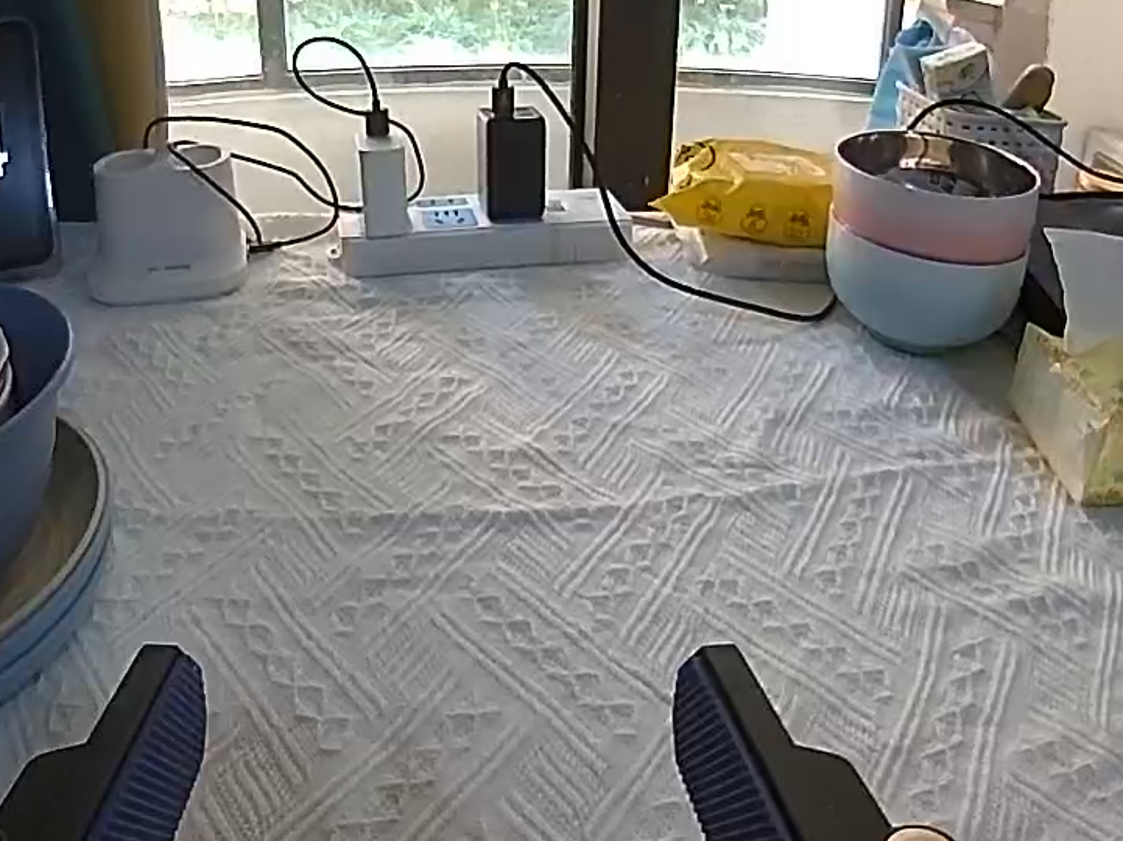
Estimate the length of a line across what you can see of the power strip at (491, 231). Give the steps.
Physical span ≈ 17.2 cm
Endpoints: (338, 242), (608, 223)
Span in pixels = sqrt((608 - 338)^2 + (242 - 223)^2) = 271 px
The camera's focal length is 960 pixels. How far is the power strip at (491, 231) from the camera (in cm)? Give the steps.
Depth = focal length * physical span / span in pixels = 960 * 17.2 / 271 = 60.9 cm
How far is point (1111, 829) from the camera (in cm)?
23.2
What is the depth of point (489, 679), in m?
0.314
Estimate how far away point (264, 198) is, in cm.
72.7
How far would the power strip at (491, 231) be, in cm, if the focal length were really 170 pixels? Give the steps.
Depth = focal length * physical span / span in pixels = 170 * 17.2 / 271 = 10.8 cm
